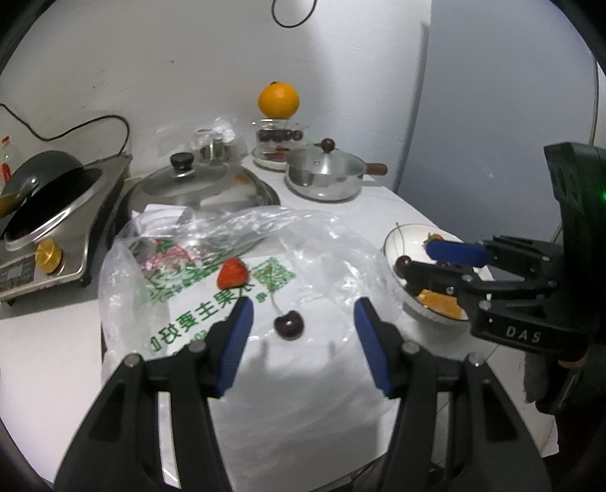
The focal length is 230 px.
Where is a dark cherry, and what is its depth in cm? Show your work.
Location: (289, 325)
Edge pixels: (277, 332), (303, 319)
Size in pixels = √((303 - 277)² + (332 - 319)²) = 29 px
Real size ≈ 2.7 cm
Depth = focal length × real size / size in pixels = 230 × 2.7 / 29 = 21.4 cm
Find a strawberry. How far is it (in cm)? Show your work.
Location: (234, 274)
Edge pixels: (228, 258), (234, 287)
Size in pixels = √((234 - 228)² + (287 - 258)²) = 30 px
Real size ≈ 3.4 cm
Depth = focal length × real size / size in pixels = 230 × 3.4 / 30 = 26.1 cm
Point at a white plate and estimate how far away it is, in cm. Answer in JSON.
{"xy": [415, 234], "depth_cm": 34.3}
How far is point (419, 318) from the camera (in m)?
0.246
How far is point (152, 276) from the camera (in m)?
0.232
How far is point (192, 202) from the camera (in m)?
0.307
